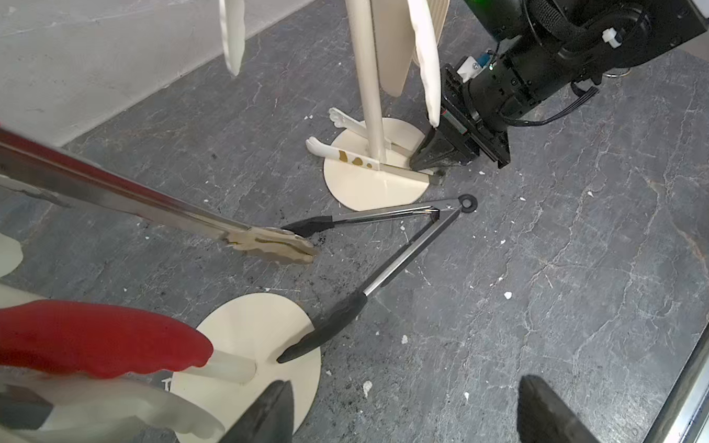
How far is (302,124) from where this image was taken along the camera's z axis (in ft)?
1.63

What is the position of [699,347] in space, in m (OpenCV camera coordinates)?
(0.321, 0.110, 0.289)

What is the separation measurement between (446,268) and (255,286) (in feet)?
0.67

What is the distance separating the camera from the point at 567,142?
41.1 cm

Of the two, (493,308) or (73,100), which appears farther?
(73,100)

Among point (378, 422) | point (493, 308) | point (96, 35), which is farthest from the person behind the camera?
point (96, 35)

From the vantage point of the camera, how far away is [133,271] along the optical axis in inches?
16.98

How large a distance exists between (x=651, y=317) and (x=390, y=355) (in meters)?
0.26

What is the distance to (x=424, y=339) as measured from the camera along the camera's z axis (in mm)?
339

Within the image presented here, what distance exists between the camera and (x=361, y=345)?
1.143 ft

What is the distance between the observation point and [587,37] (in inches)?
8.70

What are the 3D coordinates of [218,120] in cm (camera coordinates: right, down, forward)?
(-18.7, -13.7, 52.6)

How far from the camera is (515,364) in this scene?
1.028 feet

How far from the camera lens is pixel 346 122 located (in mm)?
473

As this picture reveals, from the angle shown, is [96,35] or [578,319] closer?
[578,319]

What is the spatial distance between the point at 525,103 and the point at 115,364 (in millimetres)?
320

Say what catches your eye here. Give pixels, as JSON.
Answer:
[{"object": "small black end ring", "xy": [469, 203]}]

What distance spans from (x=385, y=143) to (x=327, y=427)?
0.30 metres
